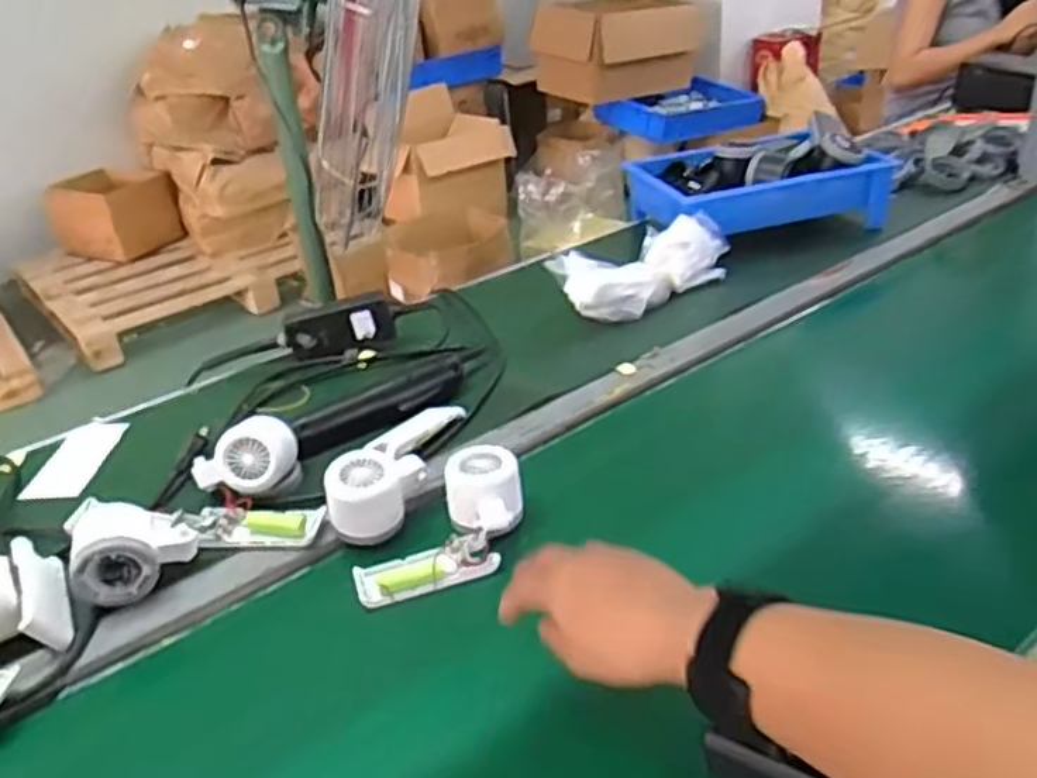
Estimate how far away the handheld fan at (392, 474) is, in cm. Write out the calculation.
Edge pixels: (434, 407), (353, 545)
Physical size ≈ 13.7 cm
Size in the image = √((434 − 353)² + (545 − 407)²) = 160 px
Focal length ≈ 870 px
Depth = focal length × physical size ÷ size in the image = 870 × 13.7 ÷ 160 = 74.5 cm
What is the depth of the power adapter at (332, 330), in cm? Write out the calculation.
Edge pixels: (284, 342), (393, 314)
Physical size ≈ 12.4 cm
Size in the image = √((393 − 284)² + (342 − 314)²) = 113 px
Depth = focal length × physical size ÷ size in the image = 870 × 12.4 ÷ 113 = 95.5 cm
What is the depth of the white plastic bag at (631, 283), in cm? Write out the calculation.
Edge pixels: (566, 298), (729, 245)
Physical size ≈ 20.3 cm
Size in the image = √((729 − 566)² + (298 − 245)²) = 171 px
Depth = focal length × physical size ÷ size in the image = 870 × 20.3 ÷ 171 = 103.3 cm
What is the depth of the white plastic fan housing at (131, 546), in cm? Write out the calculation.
Edge pixels: (69, 551), (198, 551)
Physical size ≈ 9.8 cm
Size in the image = 198 − 69 = 129 px
Depth = focal length × physical size ÷ size in the image = 870 × 9.8 ÷ 129 = 66.1 cm
